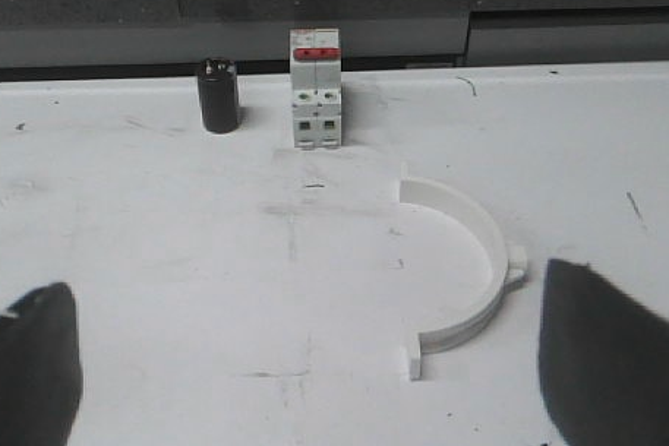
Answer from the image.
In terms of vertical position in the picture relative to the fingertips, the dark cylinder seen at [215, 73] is further up.
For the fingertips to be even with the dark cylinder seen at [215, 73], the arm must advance 39.6 cm.
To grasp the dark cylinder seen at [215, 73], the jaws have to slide left.
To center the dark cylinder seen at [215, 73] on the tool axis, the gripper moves 6.6 cm left and 6.6 cm down.
